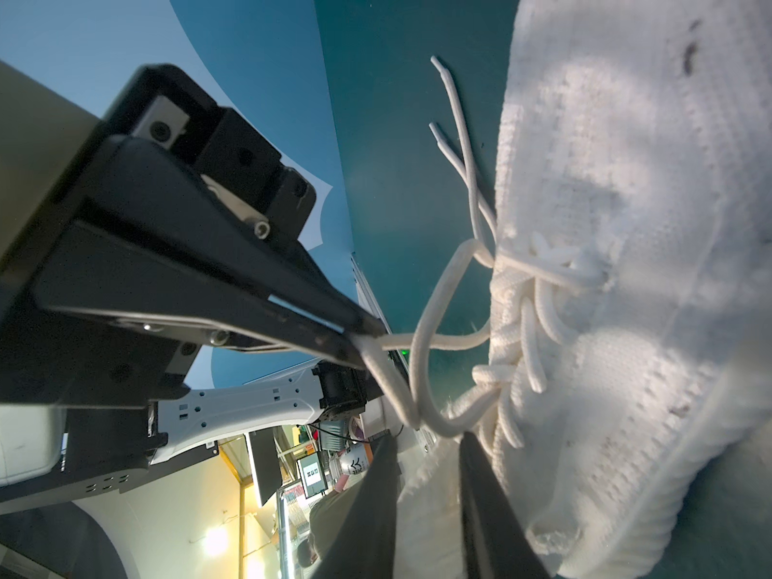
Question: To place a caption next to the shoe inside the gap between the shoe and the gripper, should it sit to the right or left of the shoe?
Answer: Left

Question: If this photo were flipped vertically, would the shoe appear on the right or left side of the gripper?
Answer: Right

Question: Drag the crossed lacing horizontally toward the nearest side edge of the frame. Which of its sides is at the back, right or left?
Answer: Left

